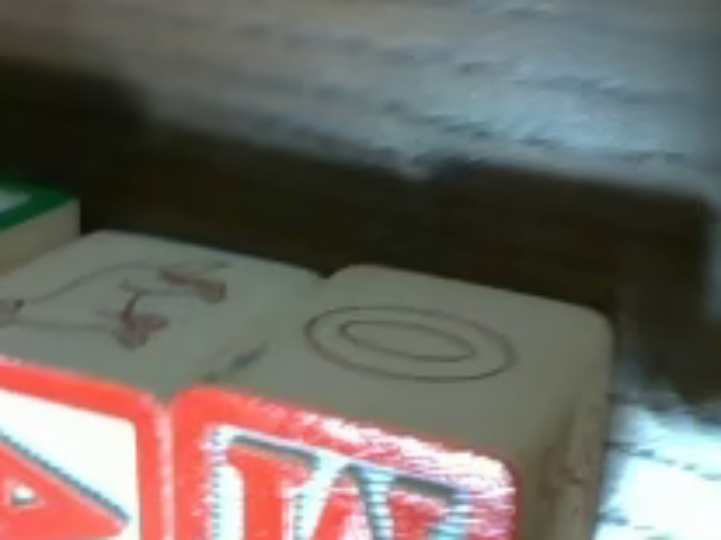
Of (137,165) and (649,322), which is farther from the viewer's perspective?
(137,165)

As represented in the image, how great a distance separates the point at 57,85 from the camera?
129 millimetres

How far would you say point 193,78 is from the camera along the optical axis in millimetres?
122

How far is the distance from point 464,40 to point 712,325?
1.42 inches

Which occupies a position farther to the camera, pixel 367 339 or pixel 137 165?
pixel 137 165

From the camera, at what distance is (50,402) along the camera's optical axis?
101 mm

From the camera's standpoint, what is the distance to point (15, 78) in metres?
0.132

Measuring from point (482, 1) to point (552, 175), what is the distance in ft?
0.058

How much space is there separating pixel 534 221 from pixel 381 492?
0.110 feet

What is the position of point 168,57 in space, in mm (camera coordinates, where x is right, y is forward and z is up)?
(-19, 122, 22)

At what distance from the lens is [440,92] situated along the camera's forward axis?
0.110 meters

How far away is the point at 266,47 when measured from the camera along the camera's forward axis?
0.117 m

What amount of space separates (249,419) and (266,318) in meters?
0.017

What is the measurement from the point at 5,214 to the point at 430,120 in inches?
1.80

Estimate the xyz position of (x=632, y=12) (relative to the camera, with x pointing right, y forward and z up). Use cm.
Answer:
(2.5, 9.9, 2.3)

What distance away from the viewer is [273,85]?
0.386 ft

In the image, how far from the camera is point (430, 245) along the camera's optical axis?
116mm

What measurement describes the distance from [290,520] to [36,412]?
2.4cm

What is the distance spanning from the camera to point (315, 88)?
0.380 feet

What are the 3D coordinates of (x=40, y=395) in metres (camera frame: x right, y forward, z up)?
(-0.026, 0.101, -0.010)
